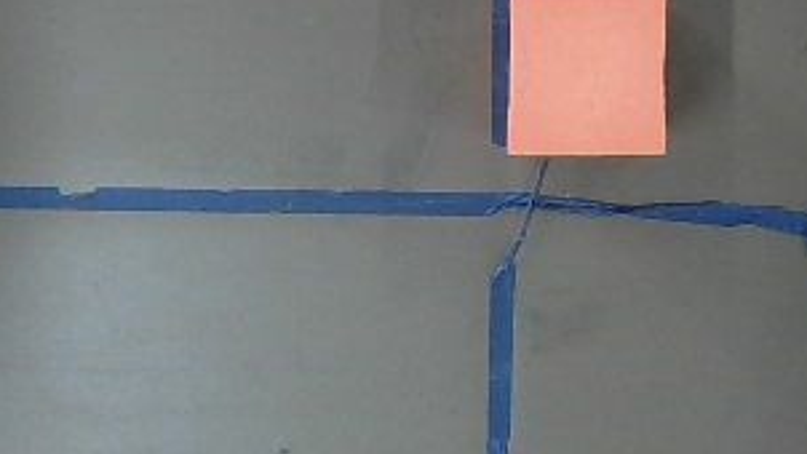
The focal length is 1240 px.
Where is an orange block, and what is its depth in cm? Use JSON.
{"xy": [583, 44], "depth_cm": 46.2}
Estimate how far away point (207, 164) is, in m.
0.530
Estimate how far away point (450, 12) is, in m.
0.520
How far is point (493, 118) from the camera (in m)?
0.523
